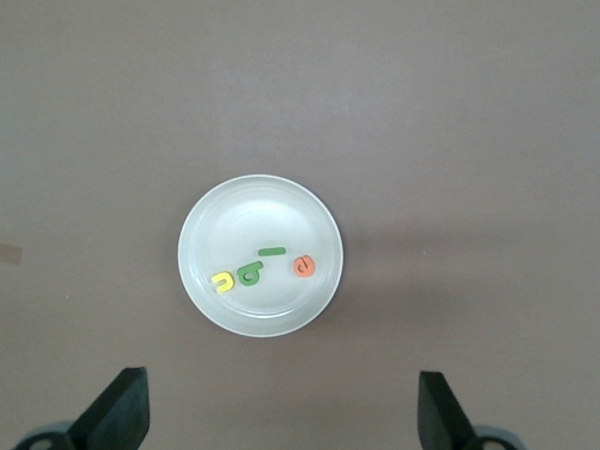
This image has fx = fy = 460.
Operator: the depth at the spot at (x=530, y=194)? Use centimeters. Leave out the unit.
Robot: 54.6
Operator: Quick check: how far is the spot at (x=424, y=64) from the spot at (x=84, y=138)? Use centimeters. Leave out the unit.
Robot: 42.4
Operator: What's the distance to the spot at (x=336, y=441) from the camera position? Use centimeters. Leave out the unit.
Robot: 60.4
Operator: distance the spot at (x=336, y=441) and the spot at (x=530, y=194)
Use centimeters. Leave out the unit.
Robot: 40.0
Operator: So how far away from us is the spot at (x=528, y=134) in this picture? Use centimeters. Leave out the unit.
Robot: 53.7
